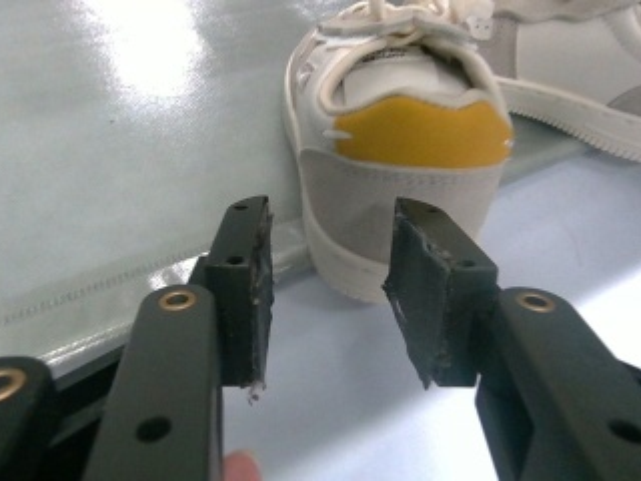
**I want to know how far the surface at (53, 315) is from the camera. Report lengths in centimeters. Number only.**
14.7

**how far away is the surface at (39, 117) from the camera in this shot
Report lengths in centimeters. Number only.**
19.3

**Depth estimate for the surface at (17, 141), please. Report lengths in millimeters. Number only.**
184

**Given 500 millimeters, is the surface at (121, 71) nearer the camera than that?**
yes

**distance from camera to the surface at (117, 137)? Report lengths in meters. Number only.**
0.194

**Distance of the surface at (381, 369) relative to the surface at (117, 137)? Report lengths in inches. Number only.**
6.0

